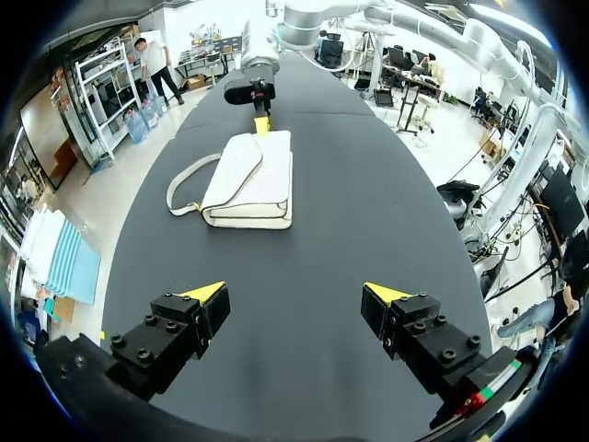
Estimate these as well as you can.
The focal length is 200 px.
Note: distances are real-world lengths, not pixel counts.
**Question:** need distance the point at (230, 162) to the point at (195, 285)
**Answer:** Approximately 209 millimeters.

**Question:** depth check: the point at (418, 159) beyond the point at (230, 162)? Return a boolean.
**Answer:** True

**Question:** Range to the point at (308, 353)?
**Answer:** I'd estimate 196 millimeters.

**Question:** How far does the point at (432, 246) lie from the point of view of this shot?
**Answer:** 275 millimeters, roughly.

**Question:** Given the point at (418, 304) and the point at (195, 285), return the one closer to the camera.
**Answer:** The point at (418, 304), it seems.

**Question:** How far apart are the point at (432, 246) and the point at (418, 304) in real space, point to point?
**Answer:** About 283 millimeters apart.

**Question:** So how far is the point at (202, 75) from the point at (308, 353)?
**Answer:** Approximately 6020 millimeters.

